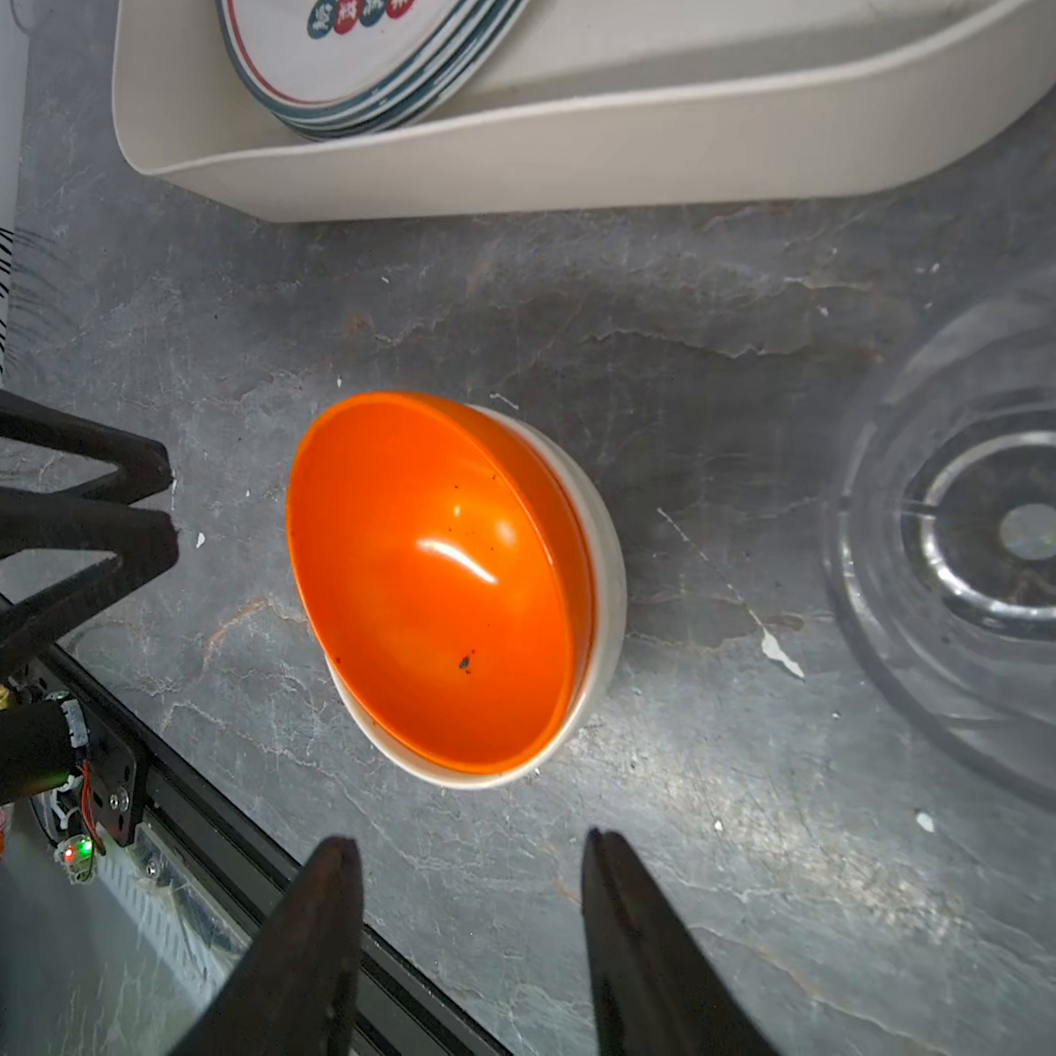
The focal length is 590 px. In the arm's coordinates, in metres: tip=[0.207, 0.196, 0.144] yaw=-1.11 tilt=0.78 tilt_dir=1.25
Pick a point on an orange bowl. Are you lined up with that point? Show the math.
Orange bowl: pixel (436, 544)
Going straight down, the gripper lands at: (684, 692)
Offset right in the picture ≈ -0.069 m
Offset up in the picture ≈ 0.049 m
Picture right, in the arm's axes = (cos(yaw), sin(yaw)) = (cos(-1.11), sin(-1.11)) = (0.445, -0.896)
Picture up, in the arm's axes = (-sin(yaw), cos(yaw)) = (0.896, 0.445)
Move = offset right · picture right + offset up · picture up = -0.069 · (0.445, -0.896) + 0.049 · (0.896, 0.445) = (0.013, 0.084) m
New position = tip + move = (0.207, 0.196) + (0.013, 0.084) = (0.220, 0.280) m
Length of the move = √(0.013² + 0.084²) = 0.085 m
Lined up (within 0.02 m)? 0.085 ≥ 0.02, so no
